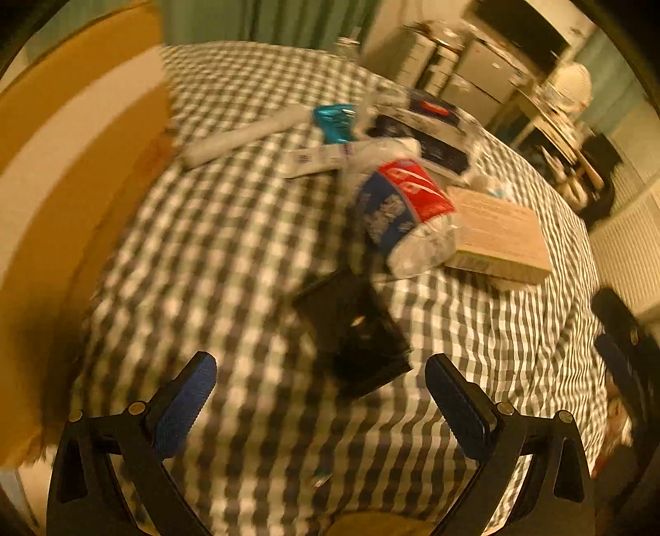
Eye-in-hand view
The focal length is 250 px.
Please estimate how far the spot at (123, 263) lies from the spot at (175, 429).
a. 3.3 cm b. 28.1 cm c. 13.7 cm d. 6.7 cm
c
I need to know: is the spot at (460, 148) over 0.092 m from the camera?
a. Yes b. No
a
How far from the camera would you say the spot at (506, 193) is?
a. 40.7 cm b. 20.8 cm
b
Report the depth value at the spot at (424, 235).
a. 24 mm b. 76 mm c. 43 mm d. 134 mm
d
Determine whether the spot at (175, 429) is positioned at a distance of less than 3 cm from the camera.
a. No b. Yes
a
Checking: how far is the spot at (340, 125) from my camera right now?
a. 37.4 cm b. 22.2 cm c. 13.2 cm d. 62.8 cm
b
